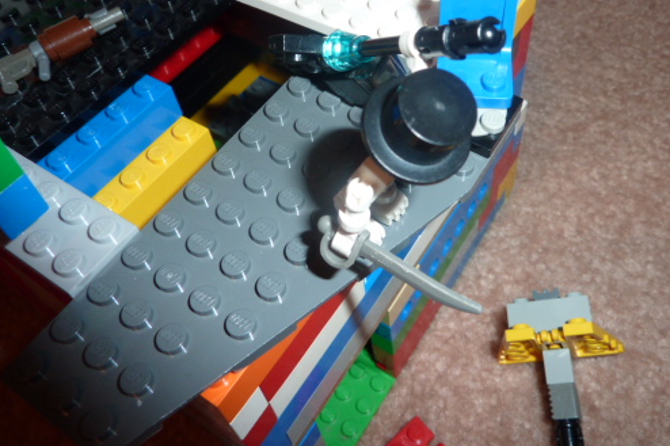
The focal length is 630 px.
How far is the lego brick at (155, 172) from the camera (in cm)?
14.6
